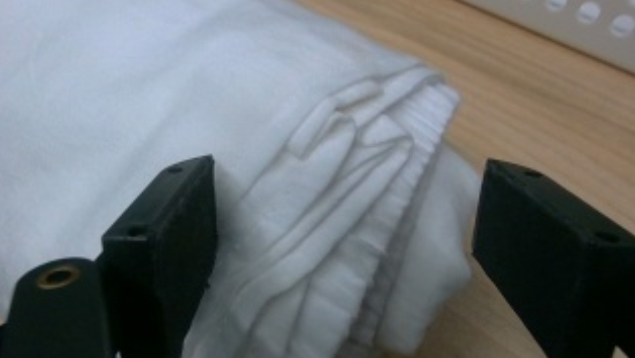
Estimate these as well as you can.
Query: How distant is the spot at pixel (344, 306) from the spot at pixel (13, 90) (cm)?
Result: 11.0
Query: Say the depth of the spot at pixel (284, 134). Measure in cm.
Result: 9.3
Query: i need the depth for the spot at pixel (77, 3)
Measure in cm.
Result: 14.5
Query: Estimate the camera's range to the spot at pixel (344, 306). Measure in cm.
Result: 8.6
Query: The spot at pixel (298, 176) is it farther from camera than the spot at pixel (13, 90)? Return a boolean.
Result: false
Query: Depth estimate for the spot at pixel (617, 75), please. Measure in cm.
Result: 20.8
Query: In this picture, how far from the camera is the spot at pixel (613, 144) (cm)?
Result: 18.6
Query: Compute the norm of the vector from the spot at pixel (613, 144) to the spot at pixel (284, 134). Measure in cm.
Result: 16.0
